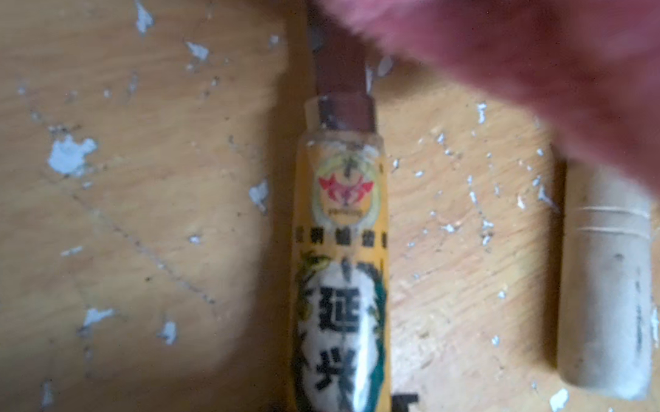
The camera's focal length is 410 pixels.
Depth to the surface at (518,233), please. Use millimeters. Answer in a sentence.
Relative to the camera, the surface at (518,233) sits at a depth of 133 mm.
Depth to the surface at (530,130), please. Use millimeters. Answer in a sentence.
Relative to the camera, the surface at (530,130) sits at a depth of 138 mm.
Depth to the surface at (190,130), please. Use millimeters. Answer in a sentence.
Relative to the camera, the surface at (190,130) sits at a depth of 96 mm.
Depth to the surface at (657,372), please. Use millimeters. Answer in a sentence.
Relative to the camera, the surface at (657,372) sits at a depth of 156 mm.
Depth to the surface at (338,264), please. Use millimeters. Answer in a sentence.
Relative to the camera, the surface at (338,264) sits at a depth of 84 mm.
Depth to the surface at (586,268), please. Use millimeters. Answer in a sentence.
Relative to the camera, the surface at (586,268) sits at a depth of 123 mm.
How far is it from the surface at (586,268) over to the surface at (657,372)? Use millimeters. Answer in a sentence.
The distance separating the surface at (586,268) and the surface at (657,372) is roughly 71 mm.
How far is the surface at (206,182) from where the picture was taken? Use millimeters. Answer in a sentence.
From the lens, the surface at (206,182) is about 96 mm away.
